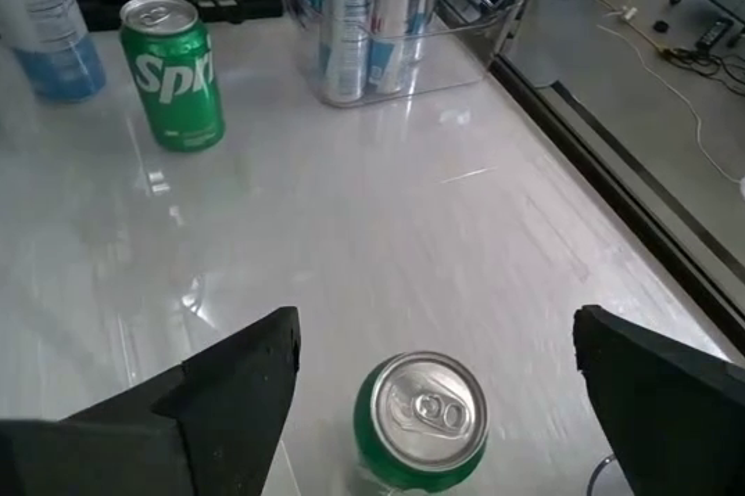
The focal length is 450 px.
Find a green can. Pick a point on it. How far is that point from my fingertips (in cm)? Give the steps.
Where the fingertips would meet: pixel (441, 324), depth: about 10.9 cm
Green can: pixel (421, 421), depth: about 20.0 cm
Ahead = object depth - fingertip depth = 20.0 - 10.9 = 9.1 cm
Right of the fingertips: about 0.0 cm
Down from the fingertips: about 5.9 cm
Straight-line distance = sqrt(ahead^2 + right^2 + down^2) = sqrt(9.1^2 + 0.0^2 + 5.9^2) = 10.8 cm
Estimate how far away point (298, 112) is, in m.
0.490
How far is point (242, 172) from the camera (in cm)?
42.8
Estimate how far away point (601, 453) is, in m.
0.330
